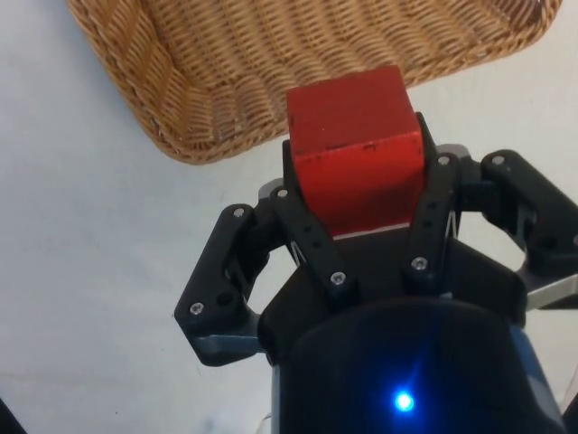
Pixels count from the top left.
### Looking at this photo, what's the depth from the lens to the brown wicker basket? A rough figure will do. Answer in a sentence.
The brown wicker basket sits about 42 cm away.

